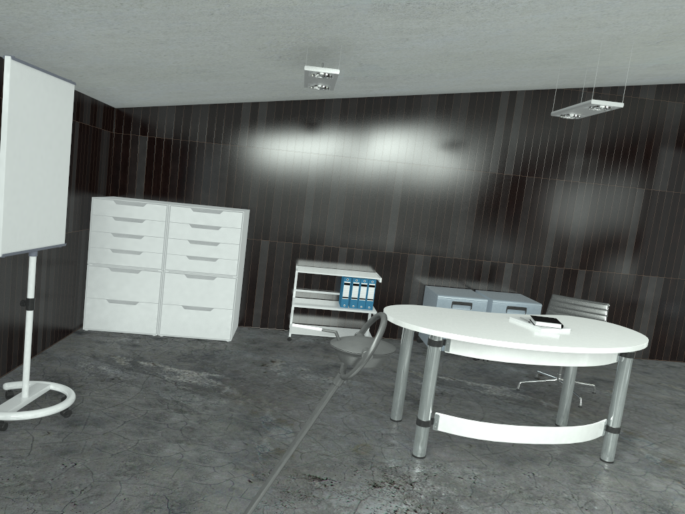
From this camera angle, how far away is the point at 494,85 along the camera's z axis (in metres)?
5.41

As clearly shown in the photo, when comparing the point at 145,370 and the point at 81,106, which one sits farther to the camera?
the point at 81,106

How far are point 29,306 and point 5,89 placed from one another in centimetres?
116

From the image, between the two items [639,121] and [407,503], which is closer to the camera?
[407,503]

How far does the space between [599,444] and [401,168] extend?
10.1 feet

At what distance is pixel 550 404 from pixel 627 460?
915mm

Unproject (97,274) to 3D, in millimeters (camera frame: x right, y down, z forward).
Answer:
(-2119, 147, 5128)

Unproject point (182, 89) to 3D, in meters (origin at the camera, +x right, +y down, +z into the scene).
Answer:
(-1.29, -1.35, 4.78)

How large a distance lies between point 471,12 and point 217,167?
3.23 metres

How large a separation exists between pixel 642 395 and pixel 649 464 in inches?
61.1

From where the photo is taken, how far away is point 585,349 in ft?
10.1

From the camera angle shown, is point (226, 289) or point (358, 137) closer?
point (226, 289)

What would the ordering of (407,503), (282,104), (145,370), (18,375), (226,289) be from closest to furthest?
(407,503) → (18,375) → (145,370) → (226,289) → (282,104)

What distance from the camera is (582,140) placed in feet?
19.3

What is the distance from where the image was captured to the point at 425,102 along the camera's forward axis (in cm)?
575

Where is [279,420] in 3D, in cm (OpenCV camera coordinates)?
(-38, 100, 364)

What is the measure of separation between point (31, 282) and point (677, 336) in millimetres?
6054

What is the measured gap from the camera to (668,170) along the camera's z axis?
19.6 ft

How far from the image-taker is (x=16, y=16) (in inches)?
107

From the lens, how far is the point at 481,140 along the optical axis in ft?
19.1

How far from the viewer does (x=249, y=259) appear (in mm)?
5796

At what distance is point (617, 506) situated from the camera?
2.99 metres

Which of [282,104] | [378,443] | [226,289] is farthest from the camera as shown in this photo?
[282,104]
